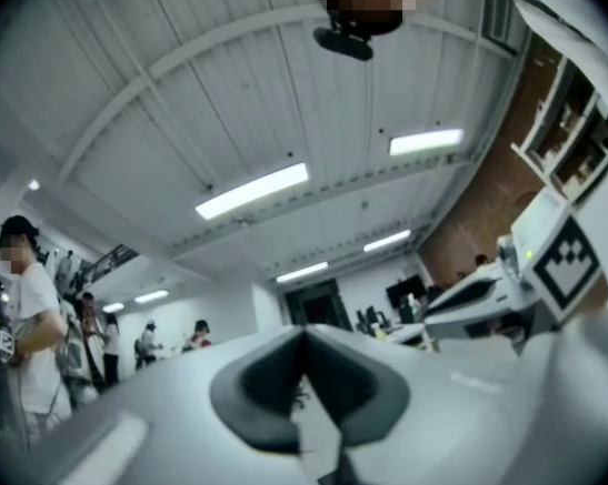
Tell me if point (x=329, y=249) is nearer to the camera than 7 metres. Yes.
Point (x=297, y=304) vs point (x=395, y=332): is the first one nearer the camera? No.
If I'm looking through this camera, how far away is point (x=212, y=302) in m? Approximately 3.10 metres.
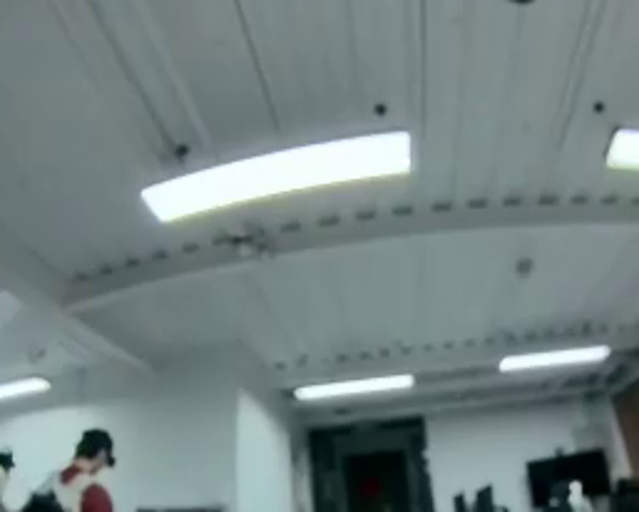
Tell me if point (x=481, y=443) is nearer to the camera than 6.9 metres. Yes.
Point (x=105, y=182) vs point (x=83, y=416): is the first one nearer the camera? Yes.
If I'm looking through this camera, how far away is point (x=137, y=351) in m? Approximately 3.31 metres.
